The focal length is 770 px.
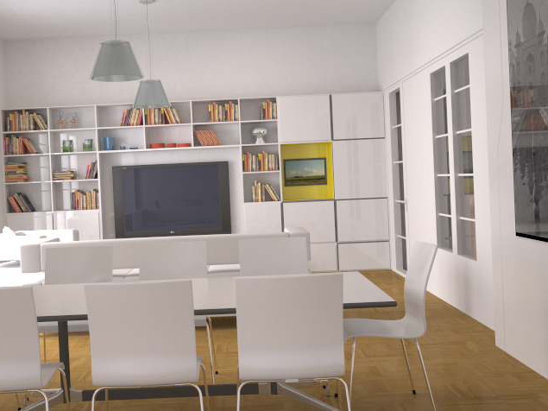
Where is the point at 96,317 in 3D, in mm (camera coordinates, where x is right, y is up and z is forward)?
(-788, -495, 3360)

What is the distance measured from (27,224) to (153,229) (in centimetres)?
176

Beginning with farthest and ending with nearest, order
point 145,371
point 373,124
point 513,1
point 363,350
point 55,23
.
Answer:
point 373,124 → point 55,23 → point 363,350 → point 513,1 → point 145,371

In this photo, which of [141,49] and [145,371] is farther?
[141,49]

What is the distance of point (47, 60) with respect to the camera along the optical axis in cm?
1086

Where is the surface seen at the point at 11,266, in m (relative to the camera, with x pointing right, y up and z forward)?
(-2.91, -0.68, 8.35)

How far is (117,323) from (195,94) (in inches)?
312

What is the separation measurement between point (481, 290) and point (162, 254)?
298 centimetres

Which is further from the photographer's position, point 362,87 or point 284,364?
point 362,87

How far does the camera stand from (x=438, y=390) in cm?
479

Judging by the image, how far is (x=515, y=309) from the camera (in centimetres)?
548

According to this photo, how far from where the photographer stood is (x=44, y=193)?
10.8 m

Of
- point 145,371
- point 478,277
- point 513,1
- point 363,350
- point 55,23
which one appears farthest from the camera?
point 55,23

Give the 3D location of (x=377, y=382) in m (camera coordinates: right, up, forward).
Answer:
(0.67, -1.14, 5.02)

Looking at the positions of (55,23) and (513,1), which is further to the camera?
(55,23)

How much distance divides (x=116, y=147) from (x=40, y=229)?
5.19 feet

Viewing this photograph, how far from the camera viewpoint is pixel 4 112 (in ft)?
35.0

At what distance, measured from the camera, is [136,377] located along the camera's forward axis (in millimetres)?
3380

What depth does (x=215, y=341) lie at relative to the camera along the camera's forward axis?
643 cm

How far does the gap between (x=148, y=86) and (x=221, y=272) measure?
2908mm

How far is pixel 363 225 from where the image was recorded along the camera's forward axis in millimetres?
10753

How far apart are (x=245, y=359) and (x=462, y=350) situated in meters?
2.89

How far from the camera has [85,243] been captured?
22.3 feet
